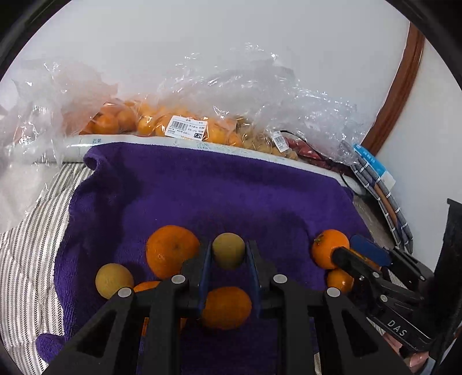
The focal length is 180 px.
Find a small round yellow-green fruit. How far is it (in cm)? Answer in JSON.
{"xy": [227, 250], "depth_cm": 10.6}
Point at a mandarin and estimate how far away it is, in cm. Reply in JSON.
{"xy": [227, 307], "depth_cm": 9.6}
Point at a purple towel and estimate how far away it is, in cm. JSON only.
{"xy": [231, 187], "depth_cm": 20.8}
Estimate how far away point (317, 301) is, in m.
0.062
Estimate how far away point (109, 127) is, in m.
0.194
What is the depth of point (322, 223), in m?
0.213
